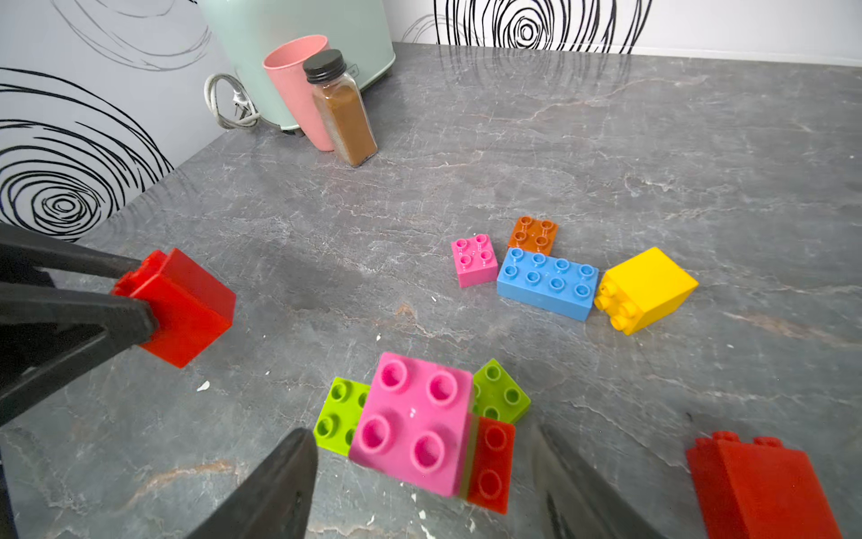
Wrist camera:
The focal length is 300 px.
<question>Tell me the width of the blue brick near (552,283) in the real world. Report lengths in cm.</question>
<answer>3.6 cm</answer>
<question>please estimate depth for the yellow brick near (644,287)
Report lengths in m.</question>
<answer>0.185 m</answer>
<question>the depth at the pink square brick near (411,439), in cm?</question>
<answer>8.7 cm</answer>
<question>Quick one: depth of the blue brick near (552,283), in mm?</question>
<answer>211 mm</answer>
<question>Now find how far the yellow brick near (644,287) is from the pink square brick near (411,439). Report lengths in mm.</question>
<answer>174 mm</answer>
